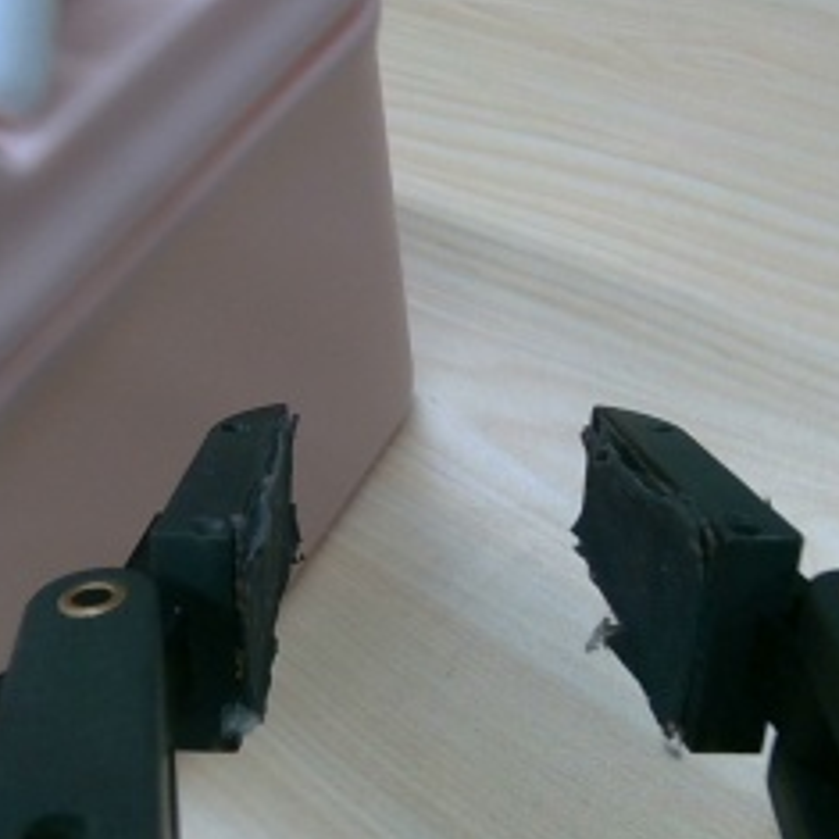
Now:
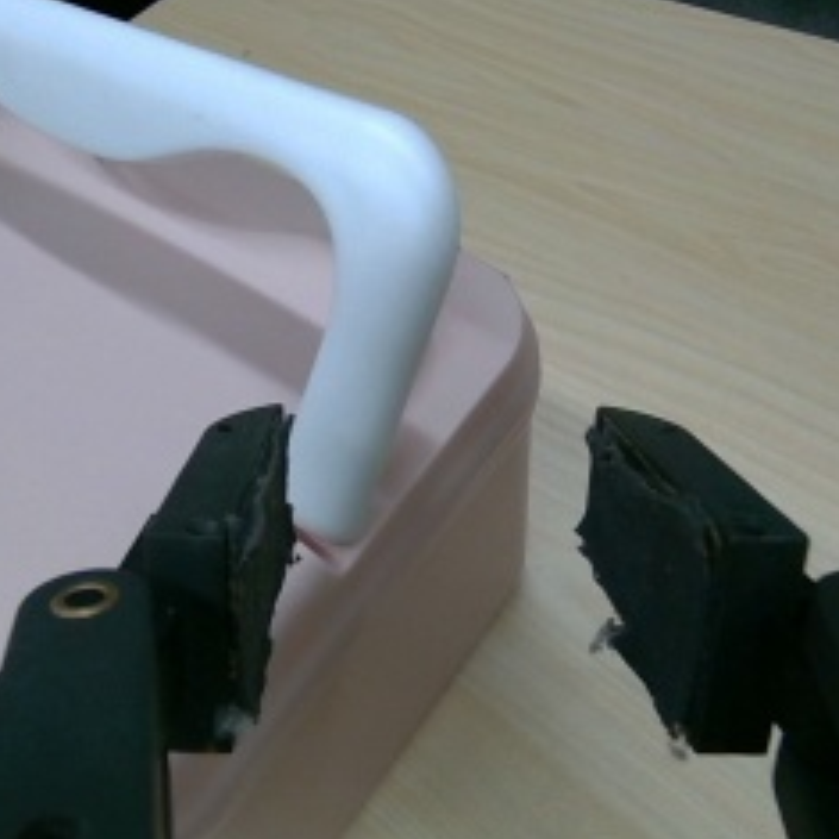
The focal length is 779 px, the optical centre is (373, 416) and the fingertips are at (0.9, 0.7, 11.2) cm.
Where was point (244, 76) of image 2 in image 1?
out of view
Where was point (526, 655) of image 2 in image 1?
[422, 502]
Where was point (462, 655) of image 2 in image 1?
[340, 504]
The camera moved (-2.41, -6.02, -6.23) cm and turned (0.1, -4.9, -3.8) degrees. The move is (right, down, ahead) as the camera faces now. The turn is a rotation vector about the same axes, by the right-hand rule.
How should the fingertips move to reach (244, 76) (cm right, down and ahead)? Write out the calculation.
Match in image 1: out of view, so can't triangulate
Depth ≈ 14.9 cm
Right of the camera = (x − centre x) × depth / focal length = (244 − 373) × 14.9 / 779 = -2.5 cm
Down from the camera = (y − centre y) × depth / focal length = (76 − 416) × 14.9 / 779 = -6.5 cm
From the fingertips = (right, down, depth) − fingertips = (-2.5, -6.5, 14.9) − (0.9, 0.7, 11.2) = (-3.4, -7.2, 3.7) cm
Would the fingertips close on that exact spot? no
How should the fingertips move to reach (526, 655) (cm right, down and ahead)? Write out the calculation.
Match in image 1: (422, 502)
Lens distortion: small
Corrected for the turn = (422, 502) rotated by (-0.1, 4.9, 3.8) degrees = (483, 509)
Parallax in y = 509 − 655 = -146 px
Pixels from centre = 509 − 416 = 93 px
Depth = (focal length × move down − pixels from centre × move ahead) / parallax = (779 × (-6.02) − 93 × (-6.23)) / (-146) = (-4689.58 − (-579.39)) / (-146) = -4110.19 / (-146) = 28.2 cm
Right of the camera = (x − centre x) × depth / focal length = (526 − 373) × 28.2 / 779 = 5.5 cm
Down from the camera = (y − centre y) × depth / focal length = (655 − 416) × 28.2 / 779 = 8.7 cm
From the fingertips = (right, down, depth) − fingertips = (5.5, 8.7, 28.2) − (0.9, 0.7, 11.2) = (4.6, 8.0, 17.0) cm
Would the fingertips close on that exact spot? no
